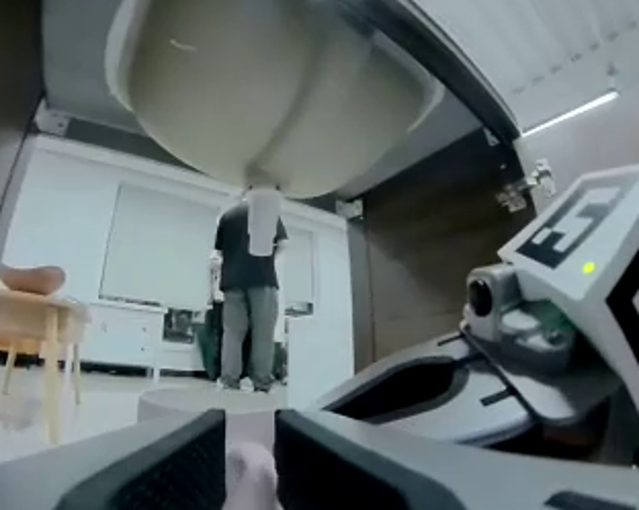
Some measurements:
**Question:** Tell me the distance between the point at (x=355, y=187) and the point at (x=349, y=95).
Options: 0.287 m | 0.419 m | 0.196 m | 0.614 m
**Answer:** 0.419 m

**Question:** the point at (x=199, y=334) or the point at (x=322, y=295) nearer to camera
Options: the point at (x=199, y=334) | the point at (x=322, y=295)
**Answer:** the point at (x=199, y=334)

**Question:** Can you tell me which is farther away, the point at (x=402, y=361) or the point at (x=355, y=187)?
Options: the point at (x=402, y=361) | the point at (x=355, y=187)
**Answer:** the point at (x=355, y=187)

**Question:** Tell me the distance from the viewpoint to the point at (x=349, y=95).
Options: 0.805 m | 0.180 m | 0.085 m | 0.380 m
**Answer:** 0.380 m

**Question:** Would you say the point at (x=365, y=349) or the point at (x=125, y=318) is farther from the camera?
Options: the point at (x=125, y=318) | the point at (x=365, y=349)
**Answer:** the point at (x=125, y=318)

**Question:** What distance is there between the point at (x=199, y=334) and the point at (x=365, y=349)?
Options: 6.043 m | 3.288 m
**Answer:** 3.288 m

